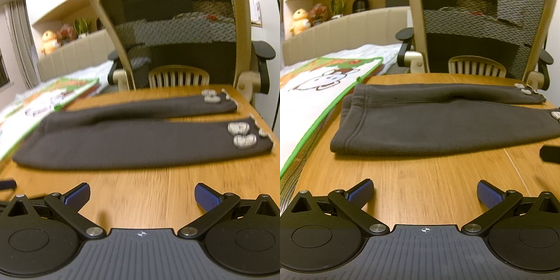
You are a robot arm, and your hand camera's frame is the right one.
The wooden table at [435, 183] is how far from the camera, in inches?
6.1
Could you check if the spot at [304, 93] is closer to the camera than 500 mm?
yep
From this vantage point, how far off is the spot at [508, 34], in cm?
36.3
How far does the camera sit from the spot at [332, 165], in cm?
17.1
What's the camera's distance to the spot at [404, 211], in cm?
13.2
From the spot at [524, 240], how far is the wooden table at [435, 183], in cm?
11.5
